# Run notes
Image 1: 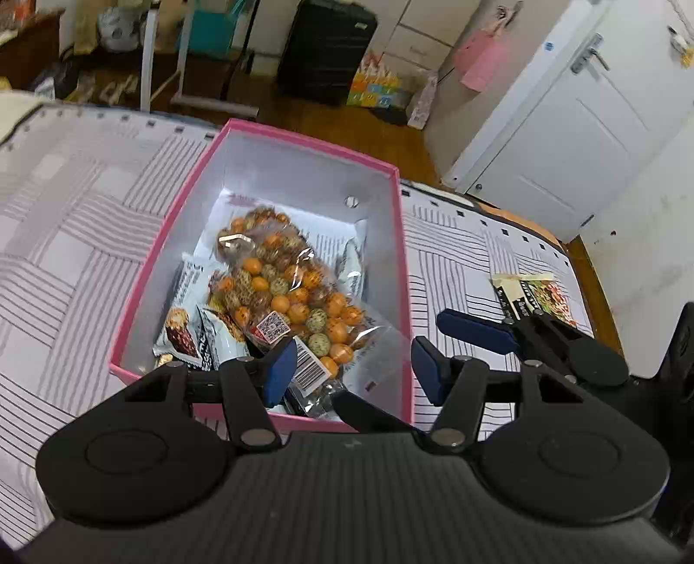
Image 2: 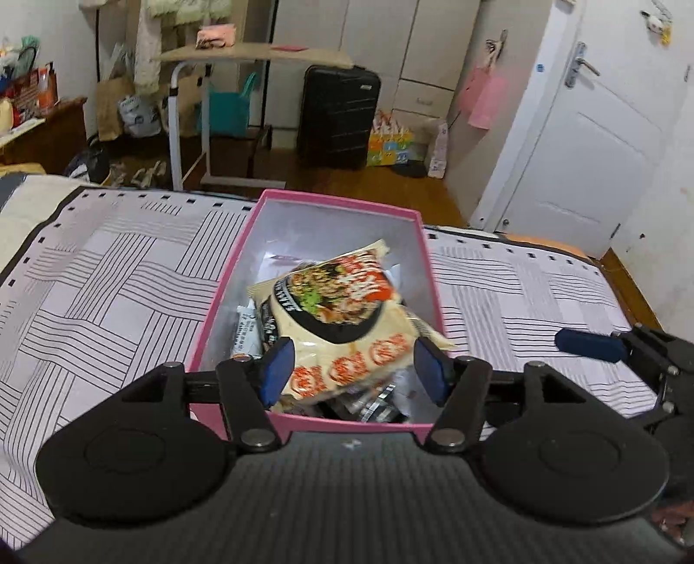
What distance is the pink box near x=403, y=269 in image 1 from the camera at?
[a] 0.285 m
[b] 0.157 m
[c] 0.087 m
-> a
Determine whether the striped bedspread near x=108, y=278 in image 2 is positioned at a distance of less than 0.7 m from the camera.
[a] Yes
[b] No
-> a
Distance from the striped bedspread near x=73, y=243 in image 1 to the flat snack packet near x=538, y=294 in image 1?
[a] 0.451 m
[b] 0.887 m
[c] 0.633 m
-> c
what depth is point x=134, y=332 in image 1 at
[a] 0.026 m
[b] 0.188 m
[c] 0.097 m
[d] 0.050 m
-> b
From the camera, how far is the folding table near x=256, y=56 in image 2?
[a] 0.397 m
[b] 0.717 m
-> b
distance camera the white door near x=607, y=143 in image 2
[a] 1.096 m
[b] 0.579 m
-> a
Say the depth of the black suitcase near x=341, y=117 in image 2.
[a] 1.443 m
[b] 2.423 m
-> a
